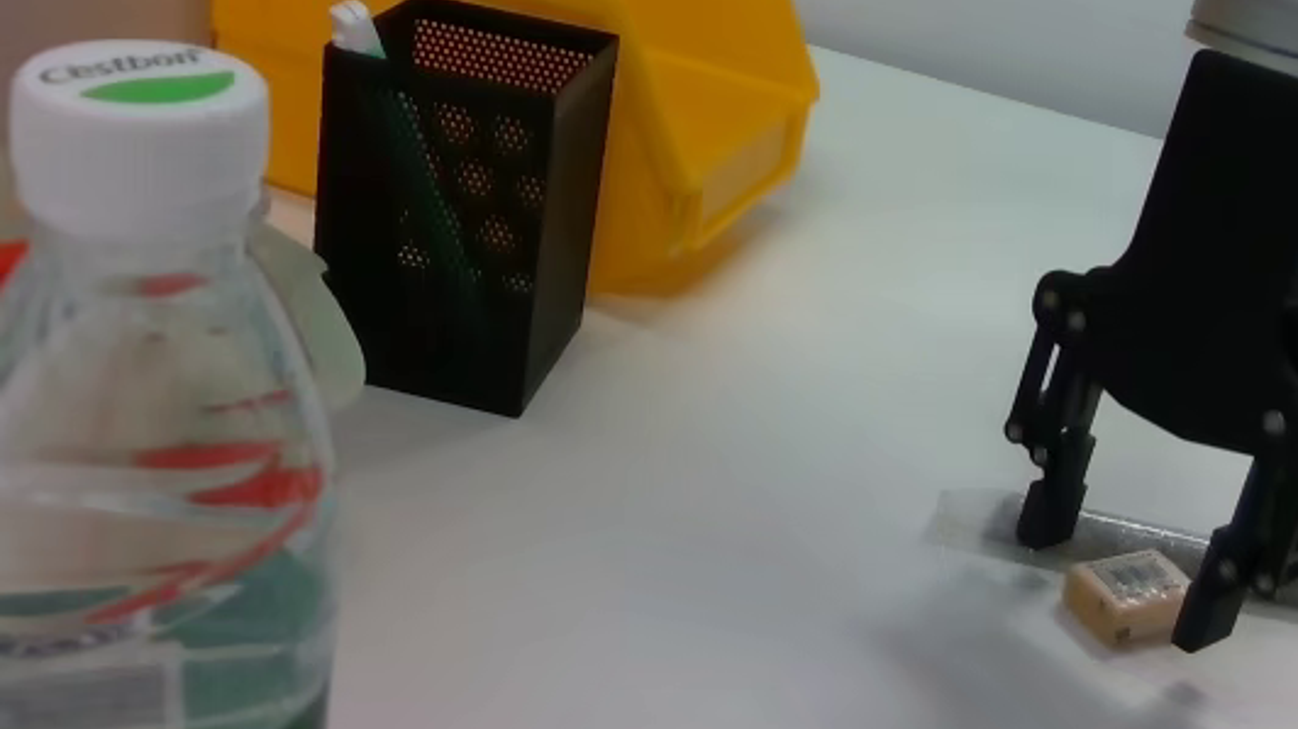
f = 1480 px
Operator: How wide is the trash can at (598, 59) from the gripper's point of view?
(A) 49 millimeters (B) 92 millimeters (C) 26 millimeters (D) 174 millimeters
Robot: B
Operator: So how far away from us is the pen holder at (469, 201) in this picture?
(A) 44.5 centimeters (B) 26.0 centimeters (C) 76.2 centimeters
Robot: A
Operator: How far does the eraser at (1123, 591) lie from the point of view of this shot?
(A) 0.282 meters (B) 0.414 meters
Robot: B
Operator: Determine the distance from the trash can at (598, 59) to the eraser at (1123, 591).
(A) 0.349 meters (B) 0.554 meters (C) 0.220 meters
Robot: C
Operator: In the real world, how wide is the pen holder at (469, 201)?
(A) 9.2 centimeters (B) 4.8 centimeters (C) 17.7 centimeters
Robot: A
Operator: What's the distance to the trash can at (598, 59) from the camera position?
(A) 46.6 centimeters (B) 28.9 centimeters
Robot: A
